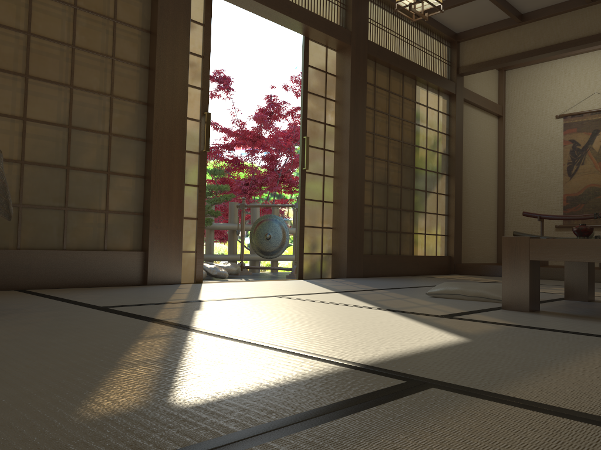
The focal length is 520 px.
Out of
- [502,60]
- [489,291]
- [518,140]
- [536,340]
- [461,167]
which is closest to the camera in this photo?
[536,340]

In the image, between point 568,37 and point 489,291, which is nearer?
point 489,291

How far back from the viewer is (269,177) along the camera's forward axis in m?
8.57

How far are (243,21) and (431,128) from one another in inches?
272

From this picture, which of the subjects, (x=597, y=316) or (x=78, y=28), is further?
(x=78, y=28)

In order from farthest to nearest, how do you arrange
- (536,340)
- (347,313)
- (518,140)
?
(518,140) → (347,313) → (536,340)

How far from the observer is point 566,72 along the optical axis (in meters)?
6.89

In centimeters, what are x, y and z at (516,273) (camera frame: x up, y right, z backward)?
(-23, 101, -244)

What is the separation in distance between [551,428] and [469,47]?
20.9 feet

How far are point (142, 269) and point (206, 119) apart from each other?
4.10ft

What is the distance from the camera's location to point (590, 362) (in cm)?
131

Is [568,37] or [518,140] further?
[518,140]

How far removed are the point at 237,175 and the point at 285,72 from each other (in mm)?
3214

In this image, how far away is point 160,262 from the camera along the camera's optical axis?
3.49 metres

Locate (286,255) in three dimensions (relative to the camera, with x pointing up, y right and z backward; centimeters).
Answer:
(-47, -21, -805)

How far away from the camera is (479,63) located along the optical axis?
626cm

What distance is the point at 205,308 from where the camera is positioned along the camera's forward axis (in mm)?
2226

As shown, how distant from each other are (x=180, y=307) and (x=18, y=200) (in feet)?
4.62

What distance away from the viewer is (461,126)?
651 cm

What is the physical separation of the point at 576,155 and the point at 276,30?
24.4 ft

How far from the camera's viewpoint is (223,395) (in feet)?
3.07

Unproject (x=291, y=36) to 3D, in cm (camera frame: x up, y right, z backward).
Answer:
(432, -21, -1193)

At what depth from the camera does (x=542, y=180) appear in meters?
7.04
